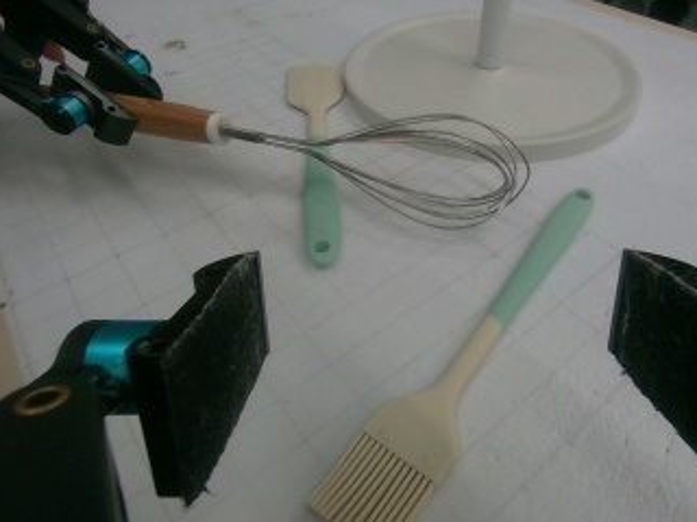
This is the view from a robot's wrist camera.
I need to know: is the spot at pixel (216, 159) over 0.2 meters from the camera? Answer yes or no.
yes
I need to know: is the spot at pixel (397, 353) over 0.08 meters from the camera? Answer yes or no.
yes
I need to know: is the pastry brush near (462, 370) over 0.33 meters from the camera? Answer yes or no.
no
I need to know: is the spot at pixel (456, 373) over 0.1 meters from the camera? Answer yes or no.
yes
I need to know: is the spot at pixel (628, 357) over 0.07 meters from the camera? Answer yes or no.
yes
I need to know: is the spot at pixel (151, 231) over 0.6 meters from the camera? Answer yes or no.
no
